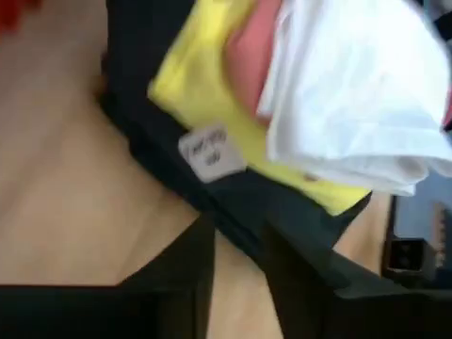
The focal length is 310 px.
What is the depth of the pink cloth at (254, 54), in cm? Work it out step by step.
Real span ≈ 2.4 cm
Edges: (225, 49), (270, 58)
Apparent span = √((270 - 225)² + (58 - 49)²) = 46 px
Depth = focal length · real span / apparent span = 310 · 2.4 / 46 = 16.2 cm
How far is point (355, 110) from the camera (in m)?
0.162
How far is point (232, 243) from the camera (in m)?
0.299
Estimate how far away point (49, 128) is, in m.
0.248
